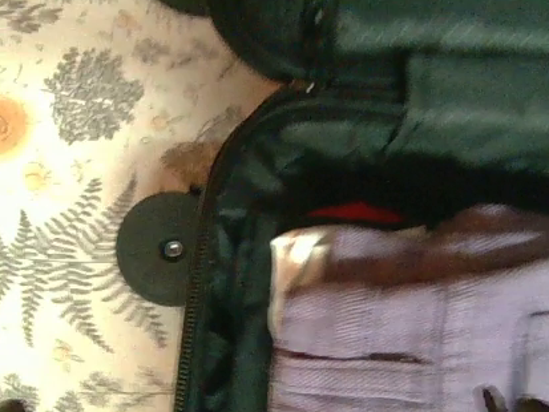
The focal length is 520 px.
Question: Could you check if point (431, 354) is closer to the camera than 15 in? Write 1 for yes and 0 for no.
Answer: 1

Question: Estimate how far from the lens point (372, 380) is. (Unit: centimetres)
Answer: Approximately 17.8 cm

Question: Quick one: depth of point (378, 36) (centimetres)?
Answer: Approximately 22.8 cm

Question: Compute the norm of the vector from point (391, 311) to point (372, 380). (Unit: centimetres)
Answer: Approximately 2.5 cm

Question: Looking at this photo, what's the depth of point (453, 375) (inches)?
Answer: Approximately 6.9 in

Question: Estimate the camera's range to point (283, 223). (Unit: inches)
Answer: Approximately 8.8 in

